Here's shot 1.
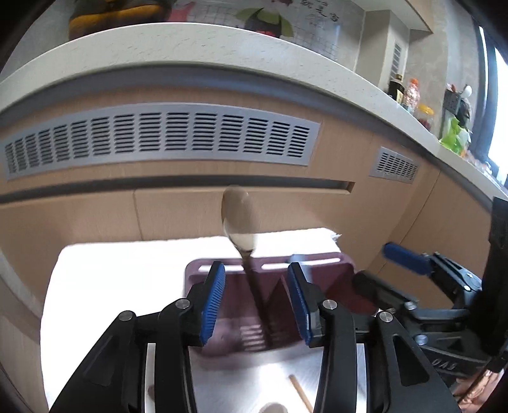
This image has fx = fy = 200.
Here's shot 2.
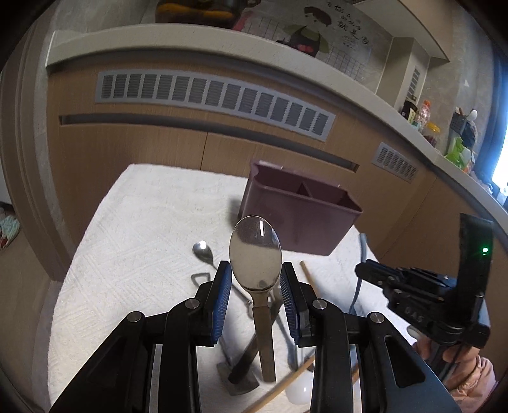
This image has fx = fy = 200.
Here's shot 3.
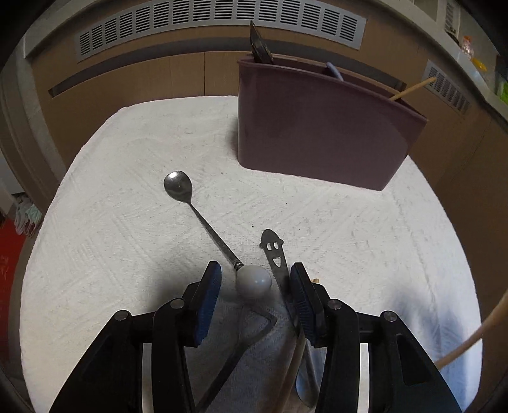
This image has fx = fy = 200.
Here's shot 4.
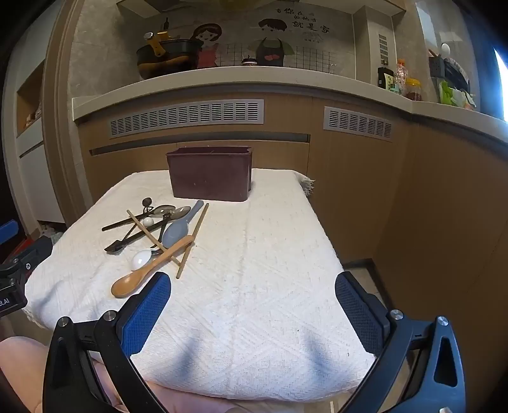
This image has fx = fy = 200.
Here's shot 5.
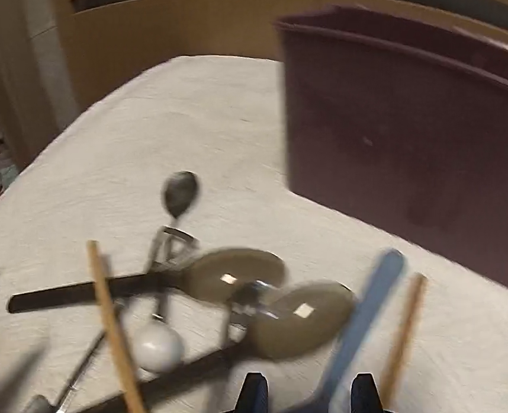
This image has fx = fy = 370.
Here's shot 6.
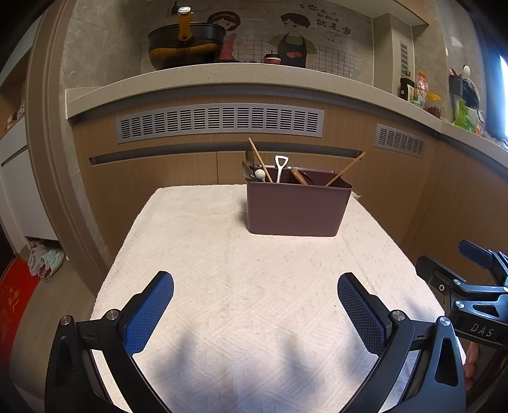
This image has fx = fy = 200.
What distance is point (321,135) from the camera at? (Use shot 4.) Its depth is about 571 mm.
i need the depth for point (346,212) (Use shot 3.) I'd estimate 171 mm.
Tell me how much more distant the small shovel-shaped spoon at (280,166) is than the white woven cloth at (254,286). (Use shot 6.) 105 mm behind.
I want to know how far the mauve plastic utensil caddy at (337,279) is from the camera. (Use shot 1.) Close to 222 mm.
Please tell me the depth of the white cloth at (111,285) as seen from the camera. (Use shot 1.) The depth is 216 mm.
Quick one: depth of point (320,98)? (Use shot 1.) Roughly 260 mm.
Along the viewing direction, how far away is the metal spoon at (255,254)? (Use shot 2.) Roughly 121 mm from the viewpoint.
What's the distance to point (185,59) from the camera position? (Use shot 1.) Close to 157 mm.
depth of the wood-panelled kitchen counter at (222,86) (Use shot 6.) Around 410 mm.
